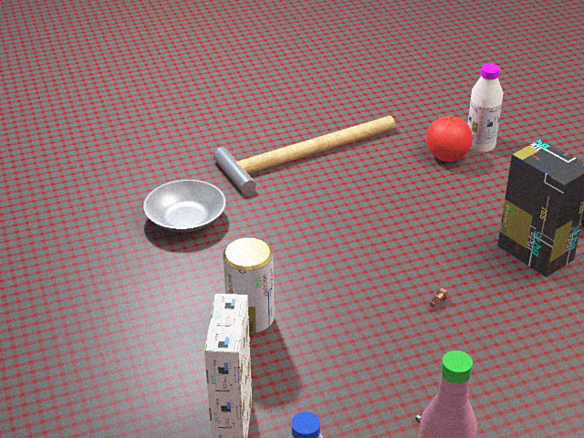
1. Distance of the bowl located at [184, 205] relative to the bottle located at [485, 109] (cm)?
53
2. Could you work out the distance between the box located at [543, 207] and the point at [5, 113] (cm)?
99
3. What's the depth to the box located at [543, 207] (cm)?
140
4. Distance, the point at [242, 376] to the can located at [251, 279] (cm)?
20
